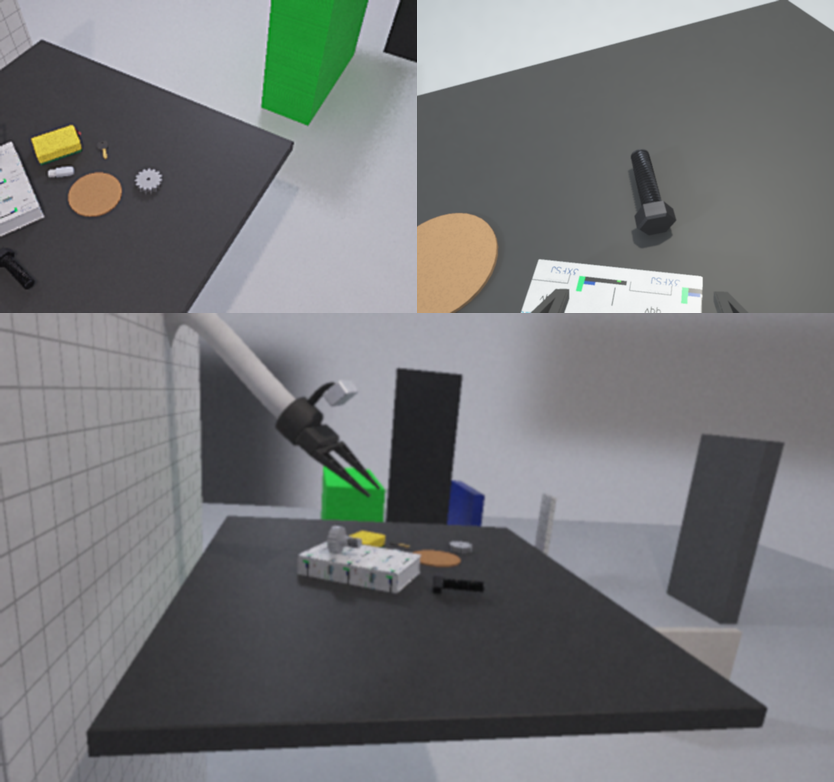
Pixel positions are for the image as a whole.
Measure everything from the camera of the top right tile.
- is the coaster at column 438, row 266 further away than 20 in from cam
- No
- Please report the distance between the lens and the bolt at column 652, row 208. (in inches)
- Approx. 12.4 in
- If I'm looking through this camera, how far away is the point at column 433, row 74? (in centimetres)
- Approx. 205.9 cm
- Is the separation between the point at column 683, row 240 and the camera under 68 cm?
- Yes
